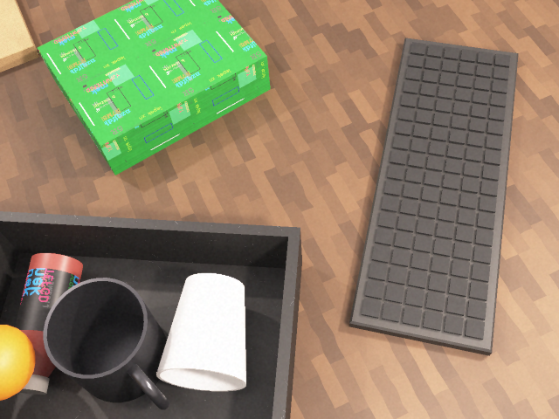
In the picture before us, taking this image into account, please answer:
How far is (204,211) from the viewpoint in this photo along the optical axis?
0.695 m

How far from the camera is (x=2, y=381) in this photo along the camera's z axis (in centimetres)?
52.6

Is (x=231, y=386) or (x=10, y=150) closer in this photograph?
(x=231, y=386)

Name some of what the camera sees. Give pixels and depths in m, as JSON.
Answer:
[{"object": "keyboard", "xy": [440, 199], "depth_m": 0.671}, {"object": "mug", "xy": [106, 340], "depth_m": 0.627}]

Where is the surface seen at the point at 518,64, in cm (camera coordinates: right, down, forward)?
(27.6, -16.8, 76.6)

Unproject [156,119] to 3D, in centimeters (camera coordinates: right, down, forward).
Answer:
(-12.8, -9.4, 69.1)

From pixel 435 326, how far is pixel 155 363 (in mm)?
254

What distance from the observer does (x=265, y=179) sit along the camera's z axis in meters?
0.710

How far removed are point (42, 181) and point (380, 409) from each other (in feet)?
1.407

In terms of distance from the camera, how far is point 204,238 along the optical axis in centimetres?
61.2

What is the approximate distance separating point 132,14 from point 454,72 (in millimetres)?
372

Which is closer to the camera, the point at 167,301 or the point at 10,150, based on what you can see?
the point at 167,301

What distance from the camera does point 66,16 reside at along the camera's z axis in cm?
84.2

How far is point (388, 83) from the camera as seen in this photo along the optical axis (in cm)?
76.3

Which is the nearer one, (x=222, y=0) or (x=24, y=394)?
(x=24, y=394)

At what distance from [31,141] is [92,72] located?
11.0cm

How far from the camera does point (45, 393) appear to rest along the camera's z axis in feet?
1.938

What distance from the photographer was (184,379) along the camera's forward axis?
0.598 meters
